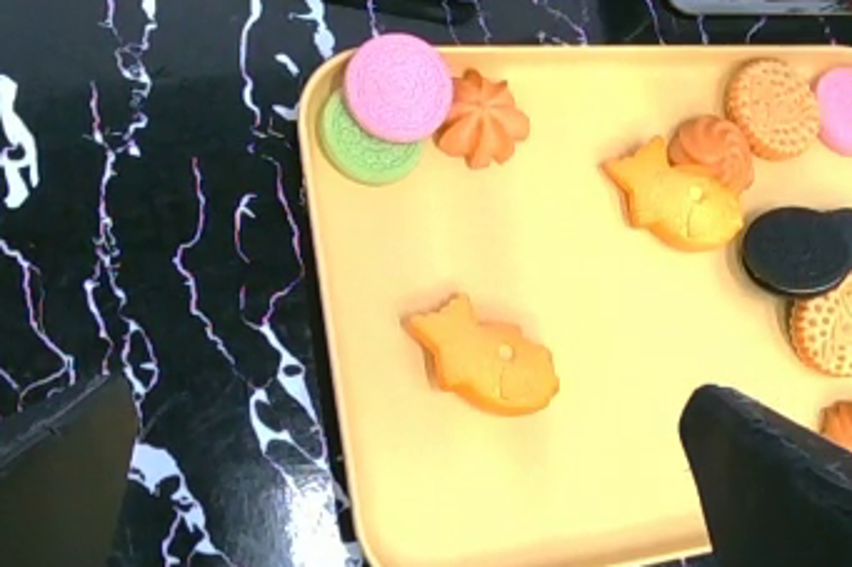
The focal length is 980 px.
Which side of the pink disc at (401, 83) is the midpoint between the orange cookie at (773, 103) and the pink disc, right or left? right
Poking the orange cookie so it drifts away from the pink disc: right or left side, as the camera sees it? left
